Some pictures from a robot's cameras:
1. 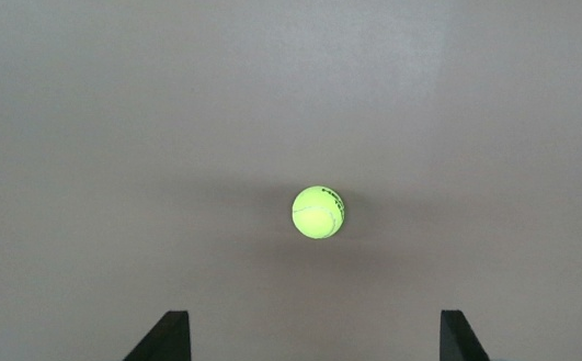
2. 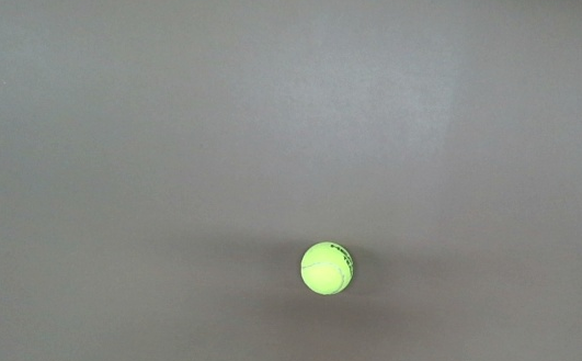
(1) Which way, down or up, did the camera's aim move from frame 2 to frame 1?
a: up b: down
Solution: b: down
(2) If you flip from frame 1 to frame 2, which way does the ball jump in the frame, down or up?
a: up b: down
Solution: b: down
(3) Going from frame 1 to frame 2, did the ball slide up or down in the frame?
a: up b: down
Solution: b: down
